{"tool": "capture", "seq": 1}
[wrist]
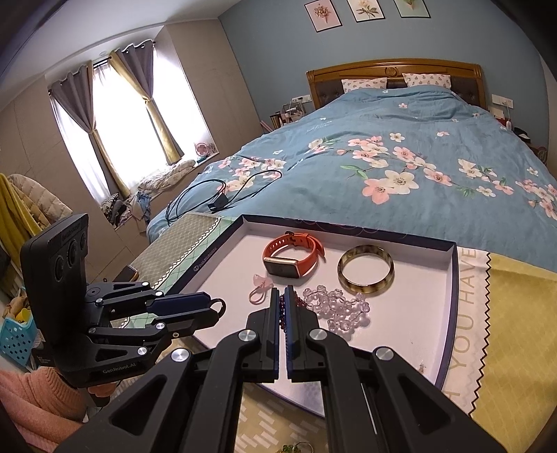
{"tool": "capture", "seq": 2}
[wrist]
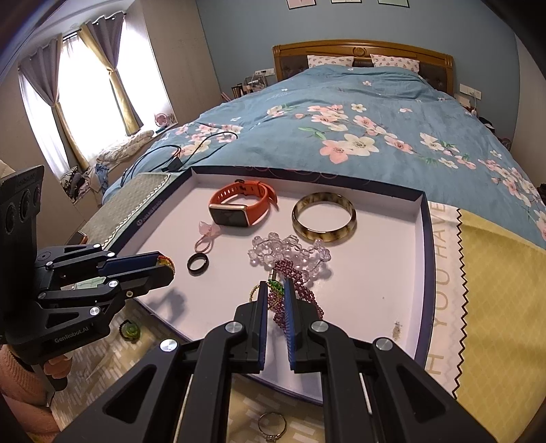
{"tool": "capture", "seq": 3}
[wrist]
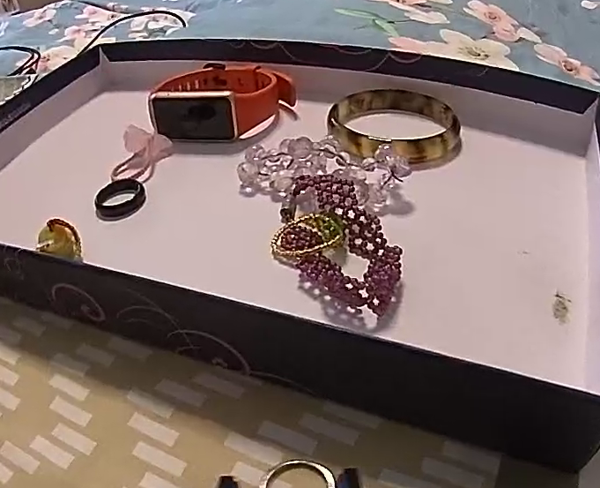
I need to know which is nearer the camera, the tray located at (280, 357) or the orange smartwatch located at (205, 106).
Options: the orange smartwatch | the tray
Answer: the tray
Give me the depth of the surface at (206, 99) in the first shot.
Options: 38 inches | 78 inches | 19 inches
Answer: 78 inches
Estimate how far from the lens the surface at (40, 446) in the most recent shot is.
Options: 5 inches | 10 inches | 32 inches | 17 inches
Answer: 5 inches
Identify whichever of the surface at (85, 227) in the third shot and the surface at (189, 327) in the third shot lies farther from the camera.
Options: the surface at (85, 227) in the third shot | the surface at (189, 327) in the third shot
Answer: the surface at (85, 227) in the third shot
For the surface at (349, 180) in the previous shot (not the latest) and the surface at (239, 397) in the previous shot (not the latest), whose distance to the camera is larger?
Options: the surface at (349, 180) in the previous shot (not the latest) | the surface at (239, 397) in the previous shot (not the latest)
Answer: the surface at (349, 180) in the previous shot (not the latest)
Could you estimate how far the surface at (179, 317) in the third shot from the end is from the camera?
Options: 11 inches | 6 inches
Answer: 6 inches
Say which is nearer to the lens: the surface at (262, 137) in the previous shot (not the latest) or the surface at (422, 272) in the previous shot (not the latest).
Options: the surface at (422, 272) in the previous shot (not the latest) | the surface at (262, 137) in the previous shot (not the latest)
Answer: the surface at (422, 272) in the previous shot (not the latest)
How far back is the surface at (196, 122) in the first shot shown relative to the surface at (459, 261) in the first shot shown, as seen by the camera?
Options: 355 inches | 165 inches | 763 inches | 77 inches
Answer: 77 inches
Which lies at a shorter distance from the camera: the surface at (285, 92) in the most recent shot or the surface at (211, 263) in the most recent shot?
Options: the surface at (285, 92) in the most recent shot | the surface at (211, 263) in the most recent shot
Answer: the surface at (211, 263) in the most recent shot
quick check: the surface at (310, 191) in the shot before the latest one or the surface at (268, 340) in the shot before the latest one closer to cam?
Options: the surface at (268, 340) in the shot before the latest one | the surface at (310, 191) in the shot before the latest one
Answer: the surface at (268, 340) in the shot before the latest one
